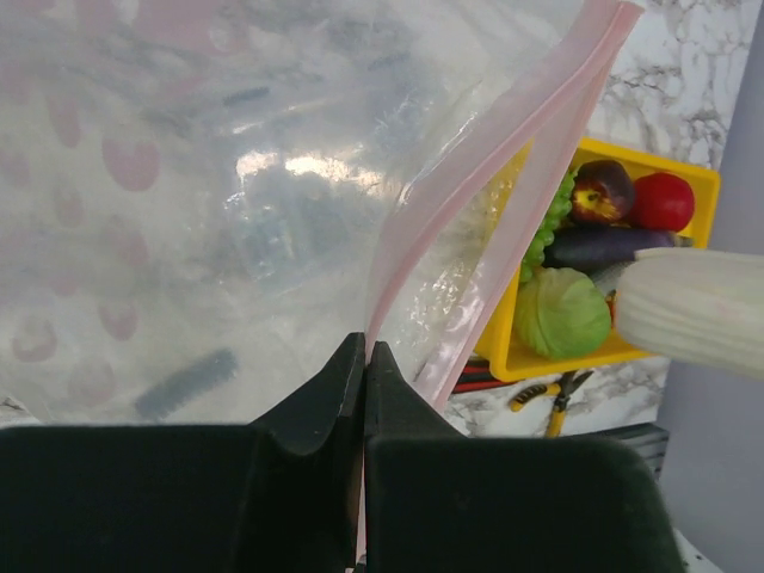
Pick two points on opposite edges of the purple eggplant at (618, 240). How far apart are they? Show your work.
Physical span ≈ 4.0 cm
Edge pixels: (618, 227), (618, 262)
Apparent span = 262 − 227 = 35 px
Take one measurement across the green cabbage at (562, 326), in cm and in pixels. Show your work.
Physical span ≈ 9.6 cm
Edge pixels: (562, 269), (562, 358)
Apparent span = 358 − 269 = 89 px
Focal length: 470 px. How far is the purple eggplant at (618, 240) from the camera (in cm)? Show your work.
Depth = focal length × physical span / apparent span = 470 × 4.0 / 35 = 53.7 cm
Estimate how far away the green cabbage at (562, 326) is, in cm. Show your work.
Depth = focal length × physical span / apparent span = 470 × 9.6 / 89 = 50.7 cm
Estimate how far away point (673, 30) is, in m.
0.598
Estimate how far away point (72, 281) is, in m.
0.310
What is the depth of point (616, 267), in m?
0.553
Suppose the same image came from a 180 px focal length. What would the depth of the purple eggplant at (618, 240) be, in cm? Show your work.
Depth = focal length × physical span / apparent span = 180 × 4.0 / 35 = 20.6 cm
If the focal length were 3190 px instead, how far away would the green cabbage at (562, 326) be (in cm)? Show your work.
Depth = focal length × physical span / apparent span = 3190 × 9.6 / 89 = 344.1 cm
